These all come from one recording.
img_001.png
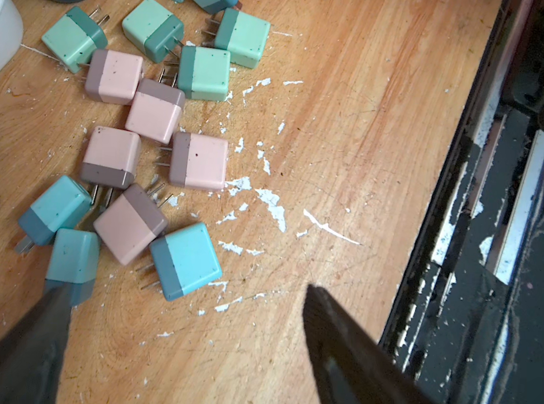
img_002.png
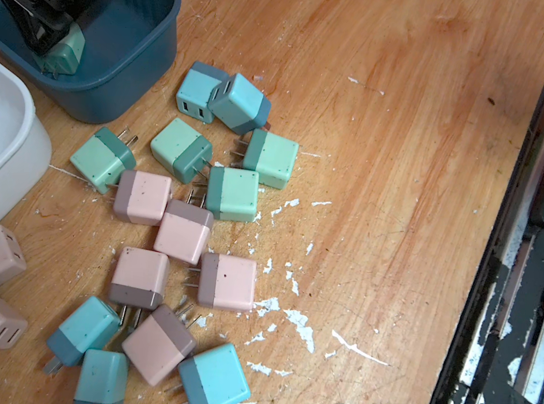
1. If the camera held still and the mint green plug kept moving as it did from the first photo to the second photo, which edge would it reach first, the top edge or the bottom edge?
the bottom edge
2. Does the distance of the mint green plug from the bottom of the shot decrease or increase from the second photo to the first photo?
increase
